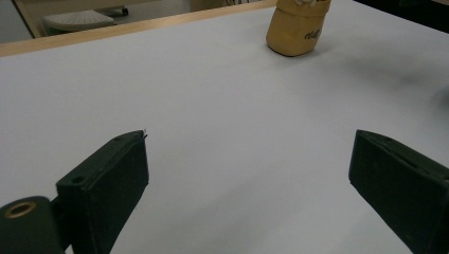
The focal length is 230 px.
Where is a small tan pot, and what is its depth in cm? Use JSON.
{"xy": [294, 29], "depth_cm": 32.0}
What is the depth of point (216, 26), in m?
0.413
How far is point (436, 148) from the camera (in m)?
0.232
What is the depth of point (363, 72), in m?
0.331
